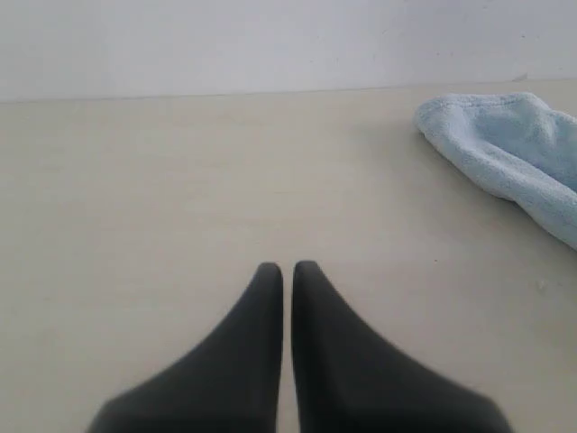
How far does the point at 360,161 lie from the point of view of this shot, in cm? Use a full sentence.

As far as I can tell, the point at 360,161 is 49 centimeters from the camera.

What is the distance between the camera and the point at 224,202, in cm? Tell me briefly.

The depth of the point at 224,202 is 44 centimeters.

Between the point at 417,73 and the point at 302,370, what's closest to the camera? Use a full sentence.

Of the point at 302,370 and the point at 417,73, the one nearer the lens is the point at 302,370.

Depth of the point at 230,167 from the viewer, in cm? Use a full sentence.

The distance from the camera to the point at 230,167 is 50 centimeters.

